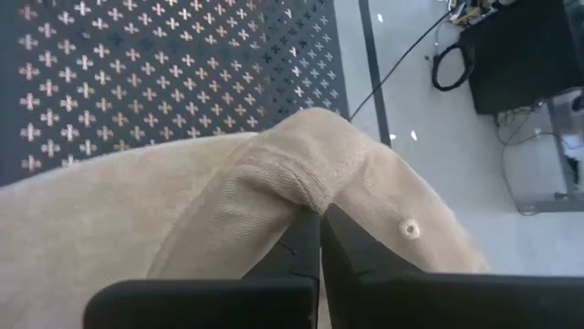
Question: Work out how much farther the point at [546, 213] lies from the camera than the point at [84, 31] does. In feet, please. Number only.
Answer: 6.6

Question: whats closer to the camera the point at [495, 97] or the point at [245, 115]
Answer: point at [245, 115]

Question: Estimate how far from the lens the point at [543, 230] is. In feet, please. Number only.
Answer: 7.0

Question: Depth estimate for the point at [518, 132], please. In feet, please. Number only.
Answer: 6.9

